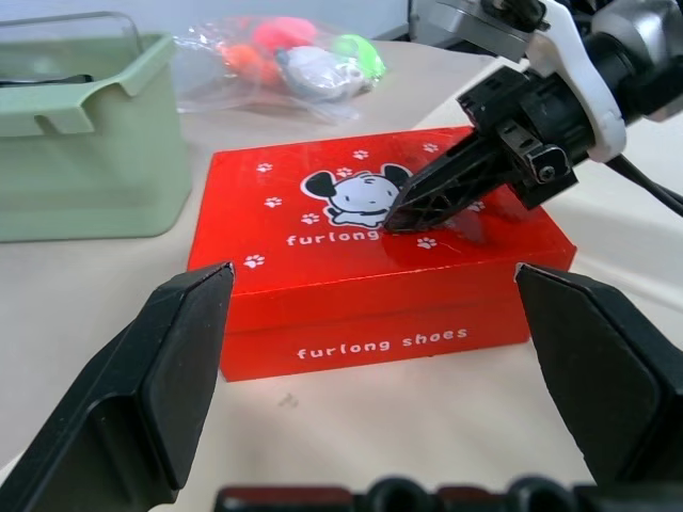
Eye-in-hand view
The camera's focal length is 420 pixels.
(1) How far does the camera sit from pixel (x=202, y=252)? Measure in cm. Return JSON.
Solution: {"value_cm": 22.9}
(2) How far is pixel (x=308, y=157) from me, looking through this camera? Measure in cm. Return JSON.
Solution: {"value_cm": 30.0}
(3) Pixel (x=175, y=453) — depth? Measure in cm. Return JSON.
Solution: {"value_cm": 6.6}
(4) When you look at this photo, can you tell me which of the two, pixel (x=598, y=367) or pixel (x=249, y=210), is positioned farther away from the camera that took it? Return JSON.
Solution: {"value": "pixel (x=249, y=210)"}
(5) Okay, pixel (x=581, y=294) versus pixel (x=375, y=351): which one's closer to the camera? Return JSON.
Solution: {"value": "pixel (x=581, y=294)"}
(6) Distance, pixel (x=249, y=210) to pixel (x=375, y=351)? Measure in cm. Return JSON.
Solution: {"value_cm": 11.4}
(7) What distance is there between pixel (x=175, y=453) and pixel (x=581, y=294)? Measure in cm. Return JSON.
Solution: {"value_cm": 7.5}
